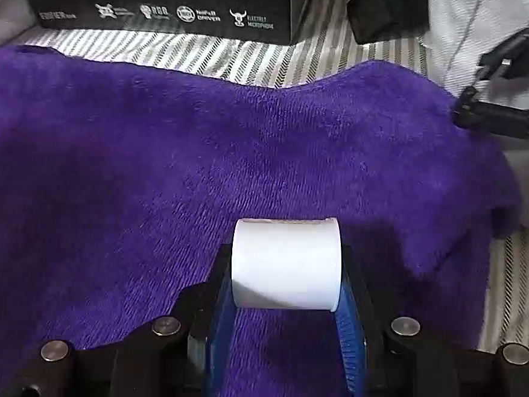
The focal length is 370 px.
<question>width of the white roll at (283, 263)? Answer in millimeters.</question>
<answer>30</answer>
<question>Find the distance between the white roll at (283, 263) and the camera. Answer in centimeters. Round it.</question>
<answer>10</answer>
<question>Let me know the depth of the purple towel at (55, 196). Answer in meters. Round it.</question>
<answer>0.16</answer>
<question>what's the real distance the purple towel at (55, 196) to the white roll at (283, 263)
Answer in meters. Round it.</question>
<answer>0.13</answer>
